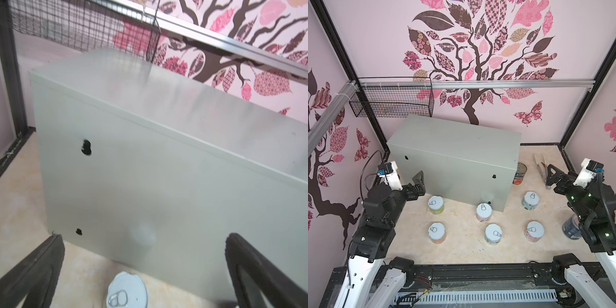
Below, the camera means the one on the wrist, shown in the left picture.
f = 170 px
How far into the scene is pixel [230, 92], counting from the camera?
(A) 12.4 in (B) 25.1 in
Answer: (B)
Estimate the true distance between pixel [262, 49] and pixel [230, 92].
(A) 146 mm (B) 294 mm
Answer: (A)
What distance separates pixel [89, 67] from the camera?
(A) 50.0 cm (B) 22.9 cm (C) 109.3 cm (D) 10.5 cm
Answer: (B)
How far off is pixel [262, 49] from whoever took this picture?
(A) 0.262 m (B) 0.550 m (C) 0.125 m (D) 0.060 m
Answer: (B)
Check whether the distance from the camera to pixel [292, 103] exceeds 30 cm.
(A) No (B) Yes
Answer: (B)
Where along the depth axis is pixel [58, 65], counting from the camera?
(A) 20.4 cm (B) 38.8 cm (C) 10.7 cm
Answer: (A)
